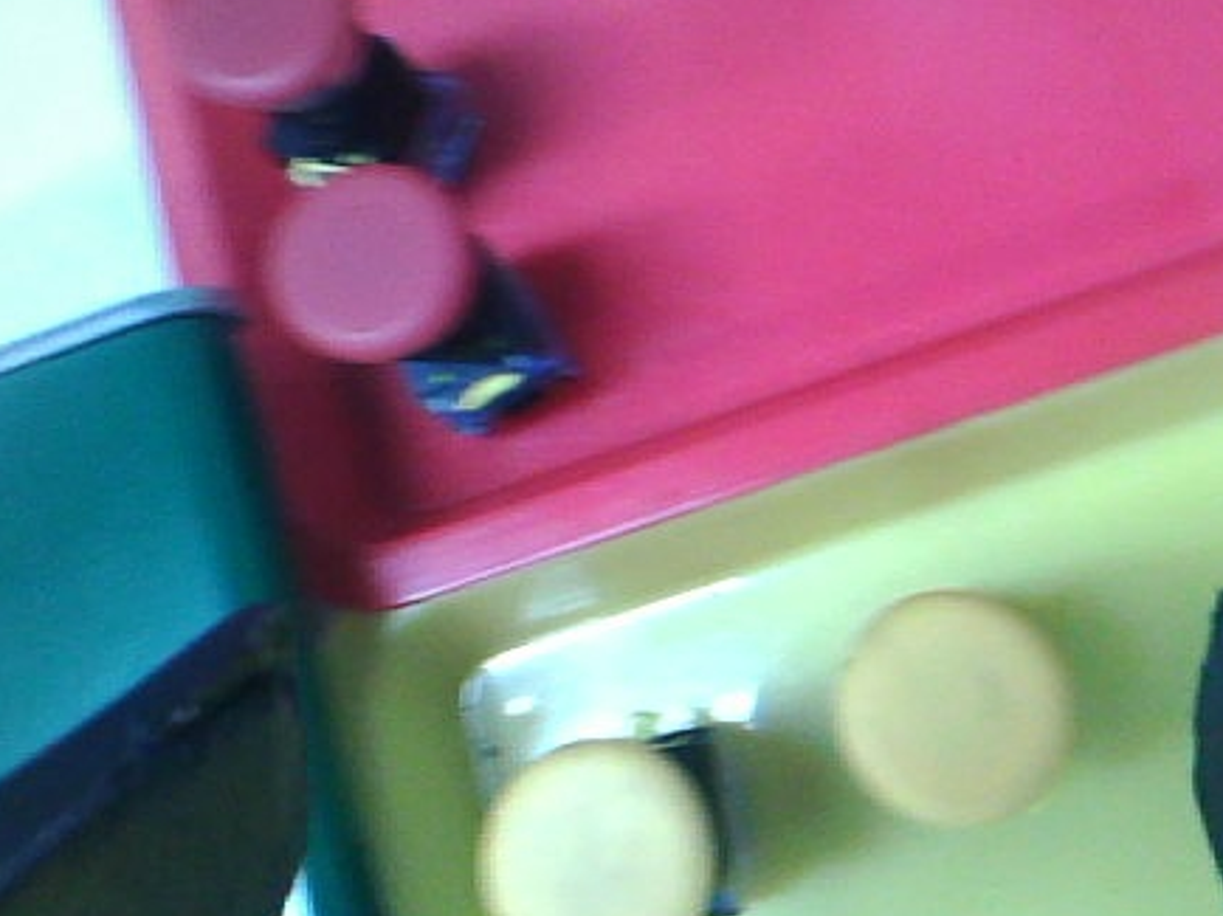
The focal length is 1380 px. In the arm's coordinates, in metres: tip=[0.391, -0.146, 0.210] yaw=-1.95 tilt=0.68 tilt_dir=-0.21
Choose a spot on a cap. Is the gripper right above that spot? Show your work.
Cap: at (373, 263)
Spot straight below the gripper: (881, 738)
Offset right in the image: about -0.088 m
Offset up in the image: about 0.086 m
Image right, in the arm's axes = (cos(yaw), sin(yaw)) = (cos(-1.95), sin(-1.95)) = (-0.370, -0.929)
Image up, in the arm's axes = (-sin(yaw), cos(yaw)) = (0.929, -0.370)
Move = offset right * image right + offset up * image up = -0.088 * (-0.370, -0.929) + 0.086 * (0.929, -0.370) = (0.112, 0.050) m
New position = tip + move = (0.391, -0.146) + (0.112, 0.050) = (0.503, -0.096) m
Distance to move = sqrt(0.112^2 + 0.050^2) = 0.123 m
Lined up (within 0.02 m)? 0.123 >= 0.02, so no
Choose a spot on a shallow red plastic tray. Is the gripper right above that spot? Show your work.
Shallow red plastic tray: at (948, 52)
Spot straight below the gripper: (881, 738)
Offset right in the image: about 0.019 m
Offset up in the image: about 0.160 m
Image right, in the arm's axes = (cos(yaw), sin(yaw)) = (cos(-1.95), sin(-1.95)) = (-0.370, -0.929)
Image up, in the arm's axes = (-sin(yaw), cos(yaw)) = (0.929, -0.370)
Move = offset right * image right + offset up * image up = 0.019 * (-0.370, -0.929) + 0.160 * (0.929, -0.370) = (0.142, -0.077) m
New position = tip + move = (0.391, -0.146) + (0.142, -0.077) = (0.533, -0.223) m
Distance to move = sqrt(0.142^2 + (-0.077)^2) = 0.162 m
Lined up (within 0.02 m)? 0.162 >= 0.02, so no
